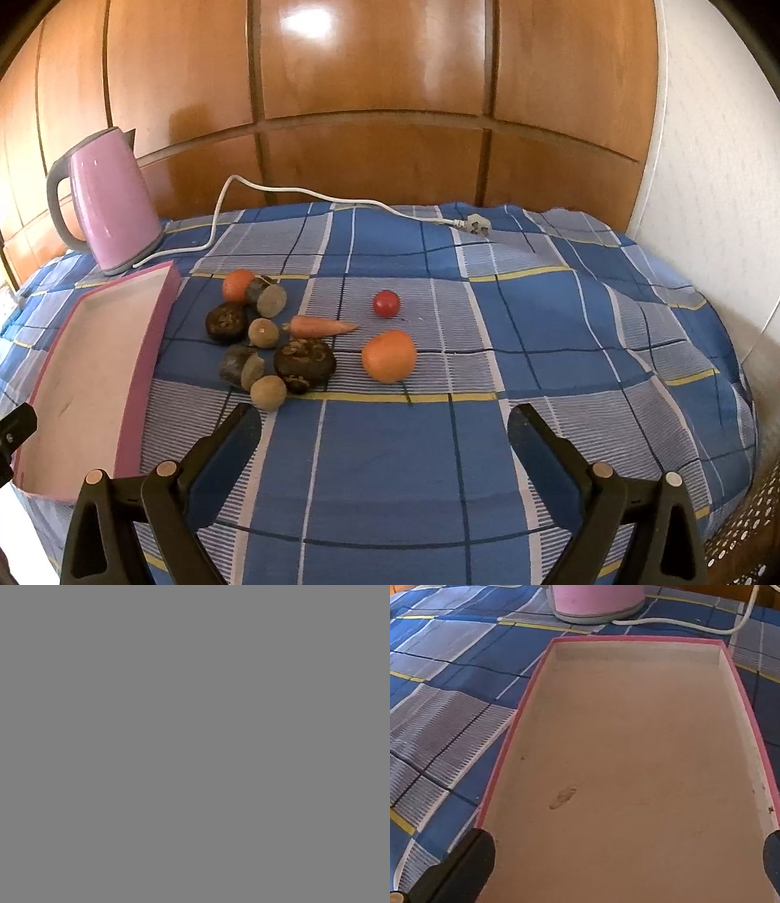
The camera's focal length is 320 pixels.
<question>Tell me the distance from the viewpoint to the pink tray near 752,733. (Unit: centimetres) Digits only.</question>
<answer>21.7</answer>
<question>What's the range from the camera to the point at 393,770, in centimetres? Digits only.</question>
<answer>26.6</answer>
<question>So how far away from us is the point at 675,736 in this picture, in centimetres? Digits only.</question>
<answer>25.7</answer>
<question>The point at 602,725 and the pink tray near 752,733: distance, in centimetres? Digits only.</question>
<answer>12.4</answer>
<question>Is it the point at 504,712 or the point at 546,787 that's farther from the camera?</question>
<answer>point at 504,712</answer>
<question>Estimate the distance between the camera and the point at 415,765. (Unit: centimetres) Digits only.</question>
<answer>26.8</answer>
